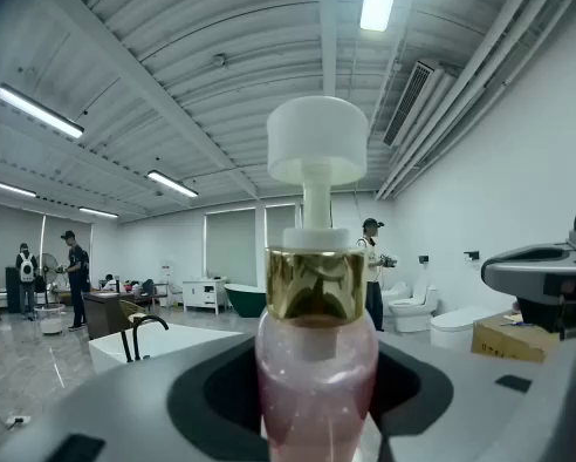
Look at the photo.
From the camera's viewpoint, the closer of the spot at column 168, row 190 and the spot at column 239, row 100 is the spot at column 239, row 100.
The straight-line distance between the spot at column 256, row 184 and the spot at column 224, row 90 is 241 centimeters.
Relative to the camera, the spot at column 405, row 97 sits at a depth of 137 centimeters.
